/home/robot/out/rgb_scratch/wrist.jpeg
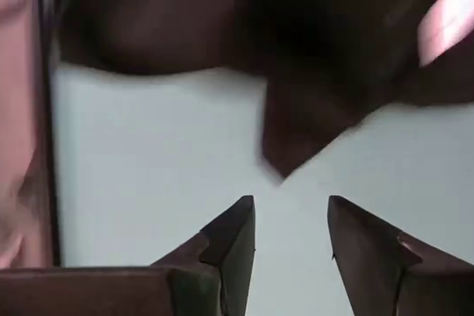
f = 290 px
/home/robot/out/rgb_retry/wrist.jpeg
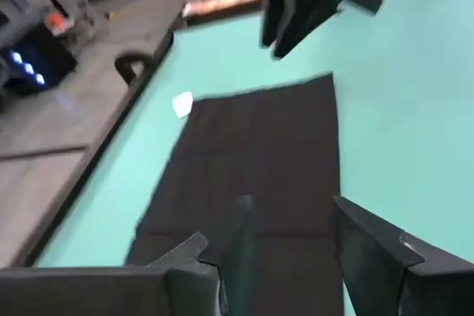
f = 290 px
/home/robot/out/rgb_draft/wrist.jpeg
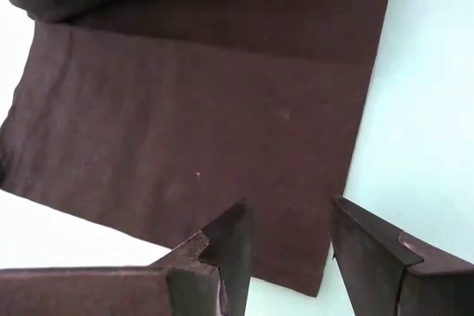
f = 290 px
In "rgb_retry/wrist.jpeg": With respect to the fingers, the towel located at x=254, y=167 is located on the left.
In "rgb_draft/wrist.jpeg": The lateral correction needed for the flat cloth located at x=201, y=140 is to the left.
